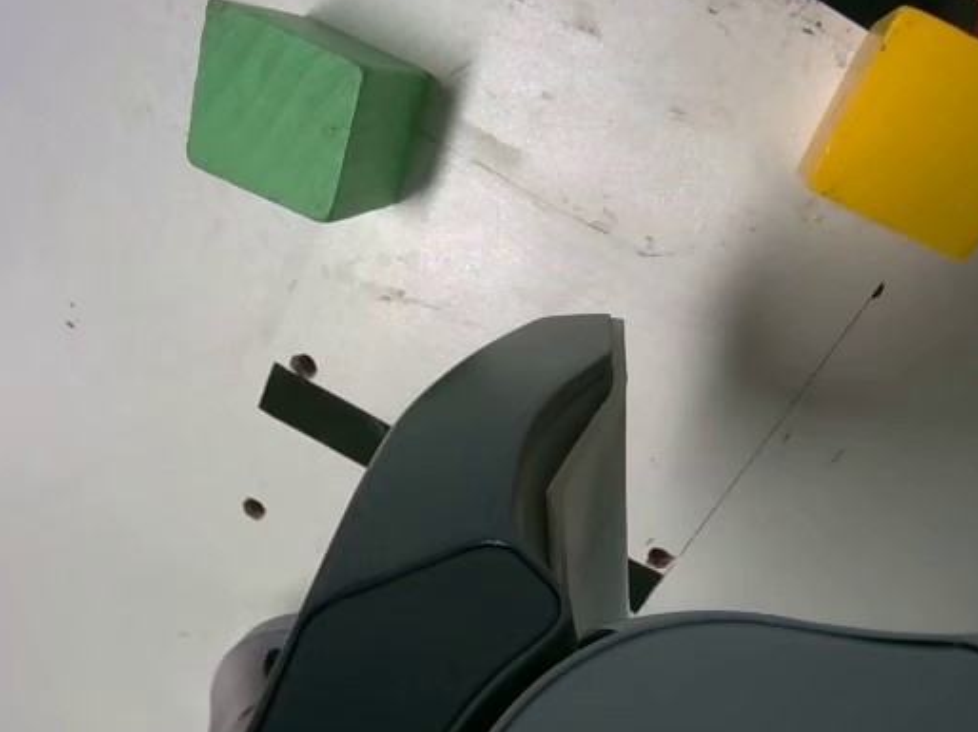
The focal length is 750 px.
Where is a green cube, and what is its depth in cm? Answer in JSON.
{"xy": [305, 111], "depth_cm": 17.6}
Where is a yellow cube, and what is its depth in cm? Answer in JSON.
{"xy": [937, 130], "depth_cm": 15.6}
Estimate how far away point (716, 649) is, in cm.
6.2
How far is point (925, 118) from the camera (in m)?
0.15
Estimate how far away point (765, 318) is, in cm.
21.6
